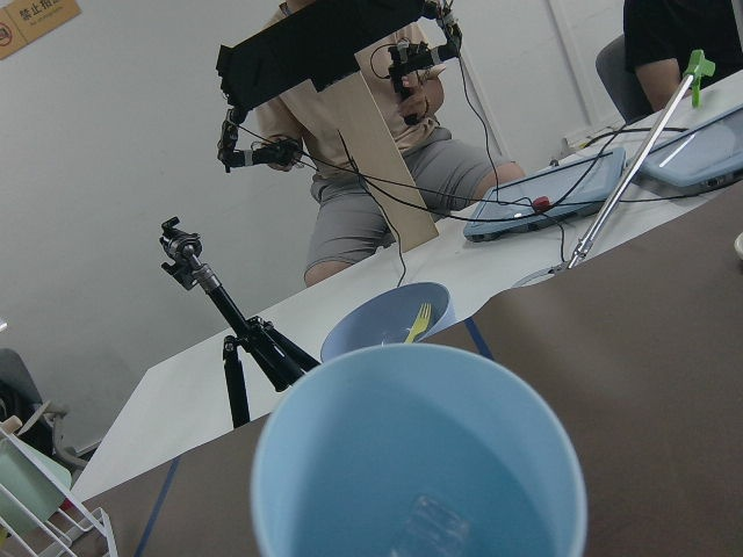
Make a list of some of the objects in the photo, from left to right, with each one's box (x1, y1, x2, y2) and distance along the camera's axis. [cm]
- black tripod: [160, 217, 319, 428], 69.3 cm
- wooden board: [320, 73, 438, 252], 112.5 cm
- yellow fork: [404, 303, 432, 343], 78.2 cm
- metal rod: [567, 75, 694, 269], 81.3 cm
- gray chair: [596, 35, 652, 123], 150.5 cm

